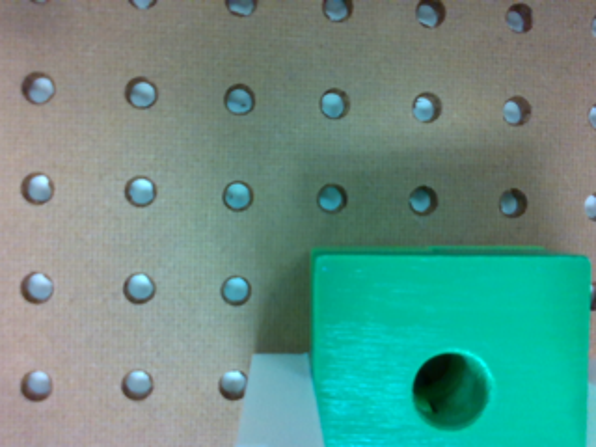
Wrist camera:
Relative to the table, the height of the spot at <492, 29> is 0.00 m.
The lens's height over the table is 0.15 m.
